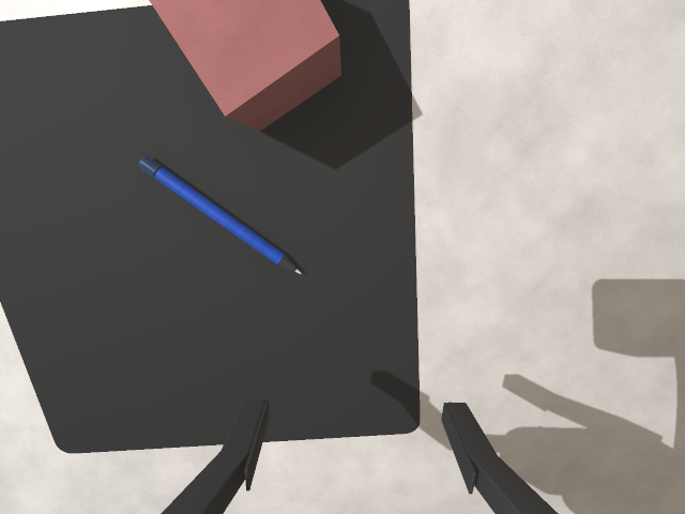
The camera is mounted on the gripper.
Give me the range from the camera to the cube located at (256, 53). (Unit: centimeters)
About 13.1 centimeters
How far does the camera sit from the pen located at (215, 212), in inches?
About 7.8 inches
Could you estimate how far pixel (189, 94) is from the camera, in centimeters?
About 18.8 centimeters
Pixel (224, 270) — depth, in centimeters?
About 21.6 centimeters
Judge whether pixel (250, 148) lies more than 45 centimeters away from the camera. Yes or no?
No
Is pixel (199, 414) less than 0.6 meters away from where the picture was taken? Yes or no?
Yes
